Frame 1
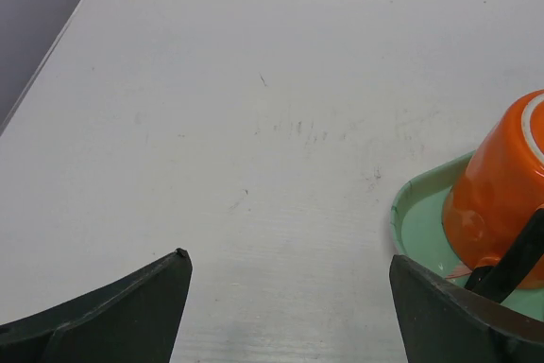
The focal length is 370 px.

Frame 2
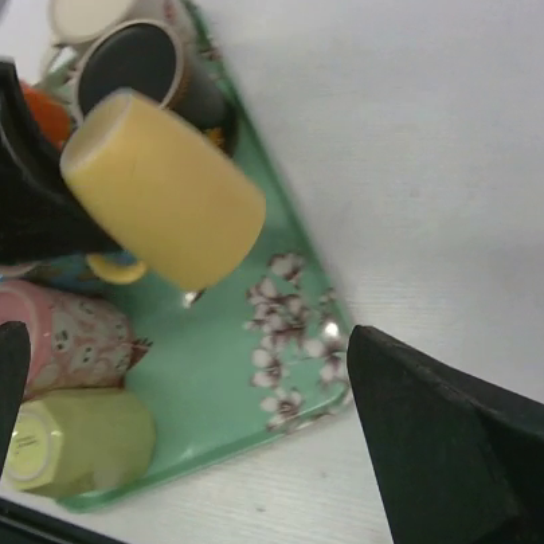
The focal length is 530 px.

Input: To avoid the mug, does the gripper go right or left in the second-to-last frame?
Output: left
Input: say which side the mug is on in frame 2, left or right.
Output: left
